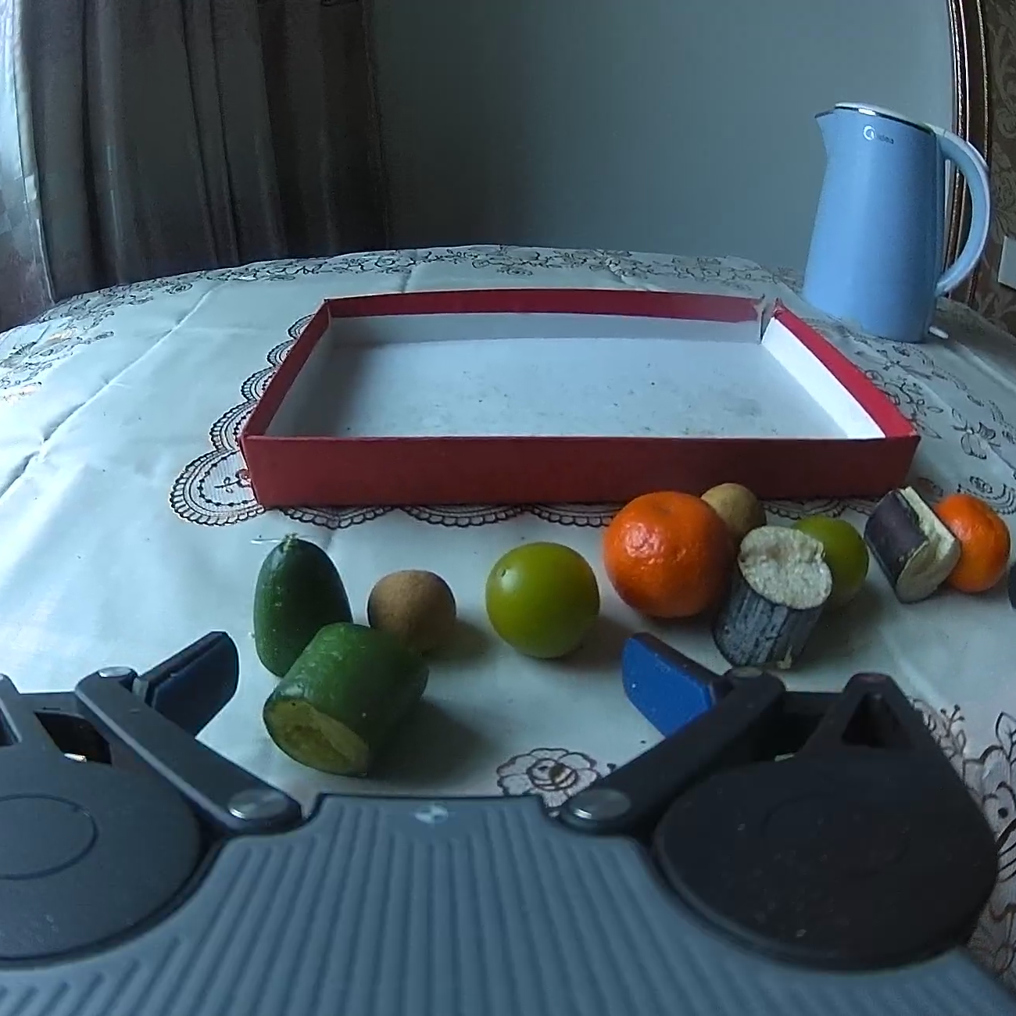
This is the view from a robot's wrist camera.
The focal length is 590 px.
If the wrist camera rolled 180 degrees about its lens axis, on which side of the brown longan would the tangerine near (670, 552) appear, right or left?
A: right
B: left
B
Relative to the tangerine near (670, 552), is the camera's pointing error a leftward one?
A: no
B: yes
B
